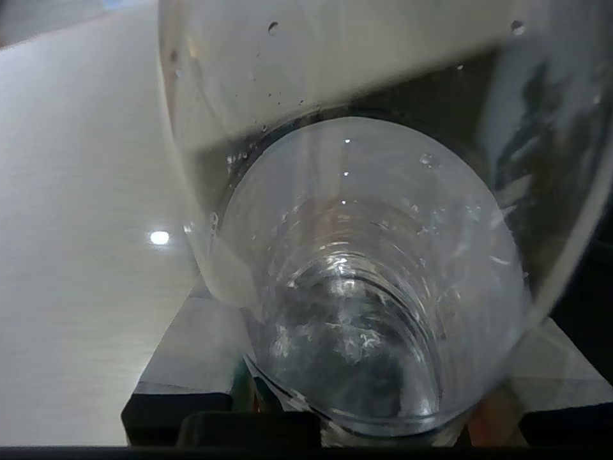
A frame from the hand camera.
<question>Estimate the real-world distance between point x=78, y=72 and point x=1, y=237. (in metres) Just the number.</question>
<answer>0.247</answer>
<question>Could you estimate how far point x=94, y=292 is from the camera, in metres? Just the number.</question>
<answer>0.309</answer>
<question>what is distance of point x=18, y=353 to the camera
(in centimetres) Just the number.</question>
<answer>29.1</answer>
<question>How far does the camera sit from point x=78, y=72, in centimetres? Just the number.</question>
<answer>51.0</answer>
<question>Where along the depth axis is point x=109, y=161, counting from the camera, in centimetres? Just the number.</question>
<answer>39.8</answer>
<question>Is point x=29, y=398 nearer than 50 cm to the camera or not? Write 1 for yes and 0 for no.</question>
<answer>1</answer>
